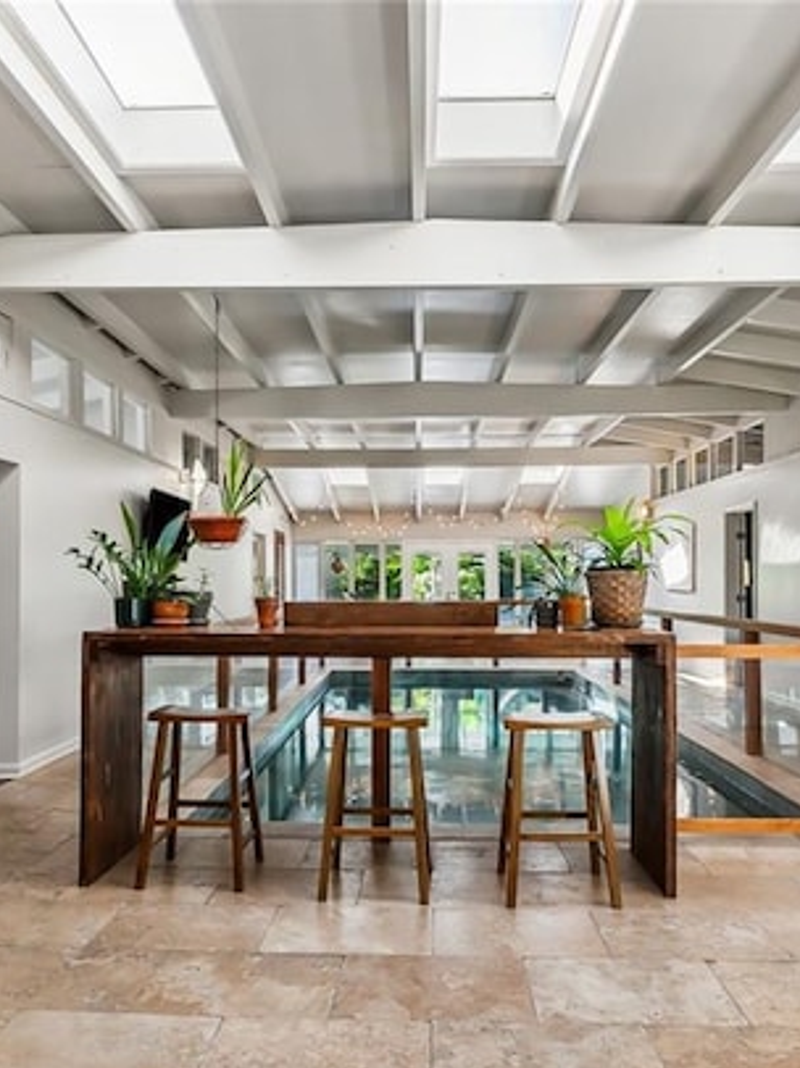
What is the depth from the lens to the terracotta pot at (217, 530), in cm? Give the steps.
Edges: (188, 523), (246, 523)
True size across the view ≈ 23.1 cm
Size in the image = 246 − 188 = 58 px
Focal length ≈ 820 px
Depth = focal length × true size / size in the image = 820 × 23.1 / 58 = 326.6 cm
